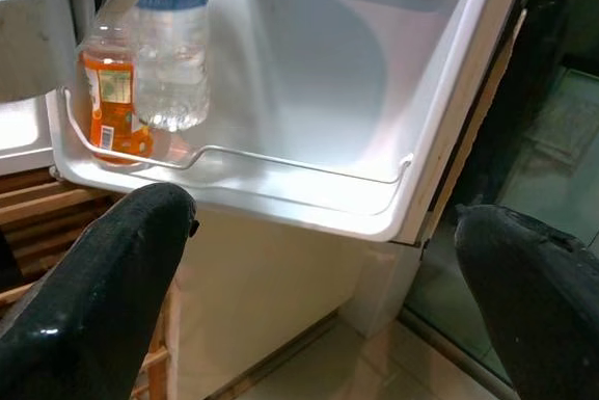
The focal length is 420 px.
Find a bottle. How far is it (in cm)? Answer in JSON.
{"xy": [169, 19], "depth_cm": 29.6}
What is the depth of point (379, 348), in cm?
100.0
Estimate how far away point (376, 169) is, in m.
0.38
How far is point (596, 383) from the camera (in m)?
0.06
